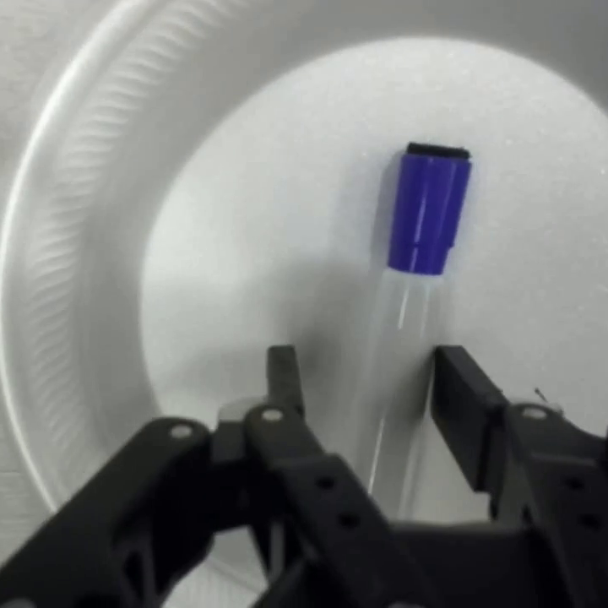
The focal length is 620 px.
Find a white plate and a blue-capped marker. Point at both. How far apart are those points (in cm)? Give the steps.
White plate: at (233, 111), depth ~ 16.3 cm
Blue-capped marker: at (383, 410), depth ~ 18.7 cm
Difference across the image ~ 9.4 cm
Depth difference = 18.7 - 16.3 = 2.4 cm
Total distance = sqrt(difference across the image**2 + depth difference**2) = sqrt(9.4**2 + 2.4**2) = 9.7 cm
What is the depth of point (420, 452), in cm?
19.5
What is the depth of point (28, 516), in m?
0.201
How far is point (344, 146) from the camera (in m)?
0.167
